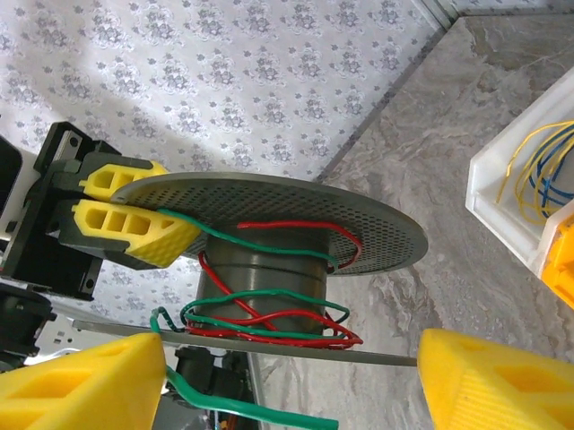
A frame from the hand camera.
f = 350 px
Prompt: Depth estimate for the spool at (261, 279), please. I need it in m.
Response: 0.189

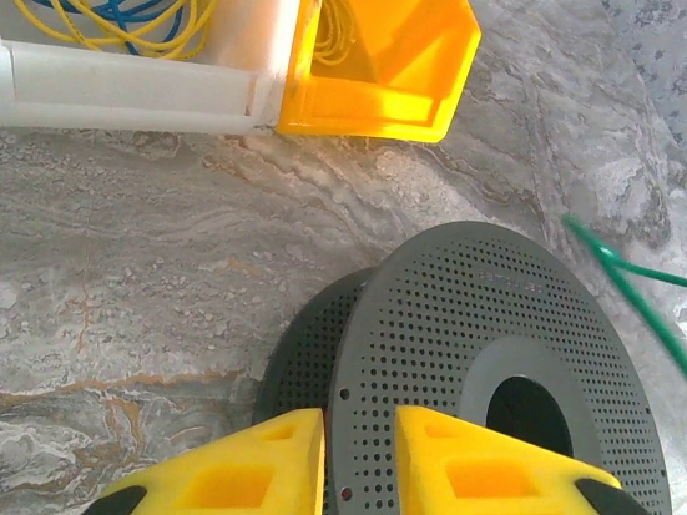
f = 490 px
Prompt: Depth estimate for the spool at (443, 326), please. I need it in m.
Response: 0.197

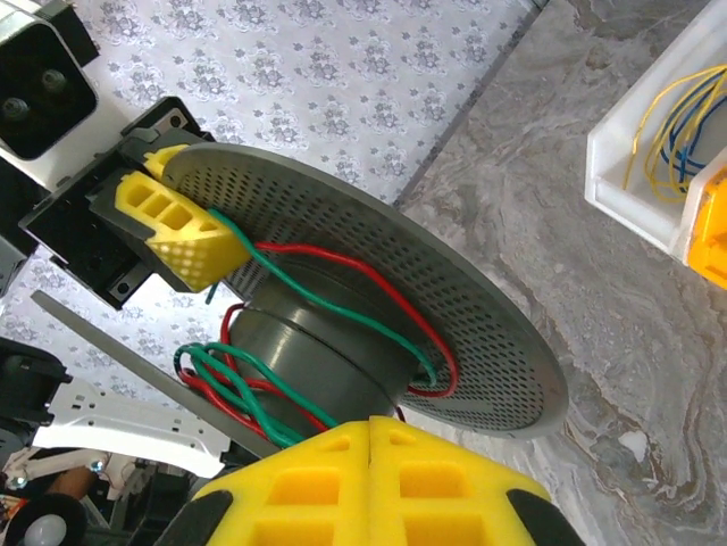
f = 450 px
Prompt: Depth estimate for the spot at pixel (676, 330), please. I need it in m.
Response: 0.334

